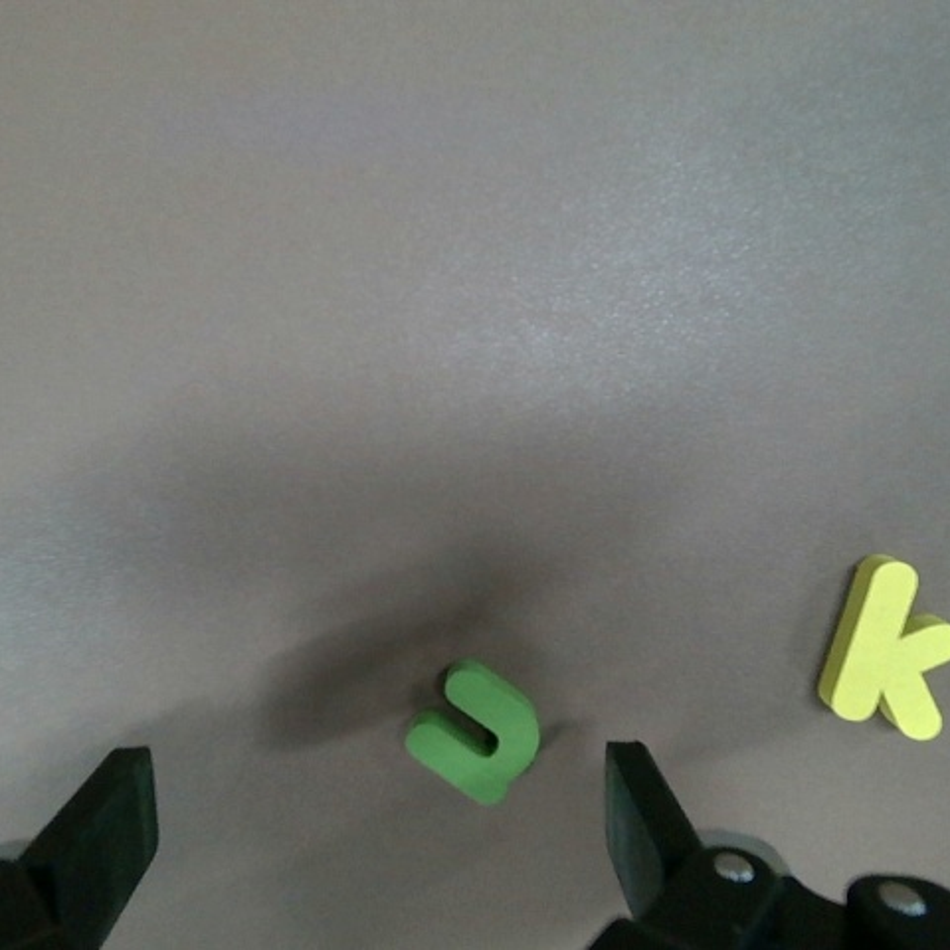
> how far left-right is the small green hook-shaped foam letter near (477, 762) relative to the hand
2.1 centimeters right
